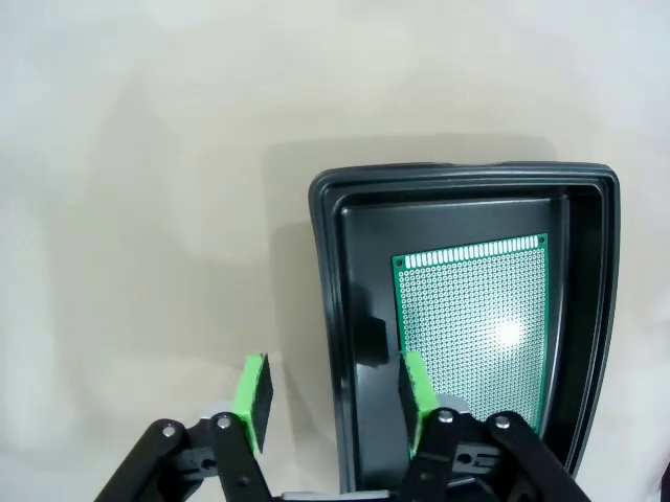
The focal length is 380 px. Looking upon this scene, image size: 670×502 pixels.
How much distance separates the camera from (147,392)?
0.168 m

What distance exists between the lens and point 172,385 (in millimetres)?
168

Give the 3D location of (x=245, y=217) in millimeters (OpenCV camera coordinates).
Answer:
(-38, -17, 157)

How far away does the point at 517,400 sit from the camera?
18.0cm

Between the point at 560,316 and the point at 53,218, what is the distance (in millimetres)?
265

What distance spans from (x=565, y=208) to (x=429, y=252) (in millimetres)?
76

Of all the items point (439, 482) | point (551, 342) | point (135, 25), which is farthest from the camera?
point (551, 342)

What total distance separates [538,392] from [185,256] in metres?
0.197

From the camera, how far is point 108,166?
14.9cm

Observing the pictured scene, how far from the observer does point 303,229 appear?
0.160 meters

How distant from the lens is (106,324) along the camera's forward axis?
0.528ft

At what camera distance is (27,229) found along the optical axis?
0.150 metres

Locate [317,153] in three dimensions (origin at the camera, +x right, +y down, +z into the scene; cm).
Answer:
(-0.7, -4.3, 15.5)

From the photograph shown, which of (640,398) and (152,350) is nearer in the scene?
(152,350)

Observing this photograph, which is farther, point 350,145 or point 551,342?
point 551,342

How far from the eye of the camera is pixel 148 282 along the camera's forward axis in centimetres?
15.9

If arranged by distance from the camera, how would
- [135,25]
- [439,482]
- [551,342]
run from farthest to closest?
1. [551,342]
2. [135,25]
3. [439,482]

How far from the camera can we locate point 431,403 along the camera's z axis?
105 millimetres

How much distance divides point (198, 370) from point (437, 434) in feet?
0.400

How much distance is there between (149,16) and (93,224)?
0.341 ft

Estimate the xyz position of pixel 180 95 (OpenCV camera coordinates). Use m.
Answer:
(-0.068, -0.071, 0.147)

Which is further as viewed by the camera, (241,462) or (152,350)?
(152,350)

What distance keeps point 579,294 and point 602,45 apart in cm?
14.4
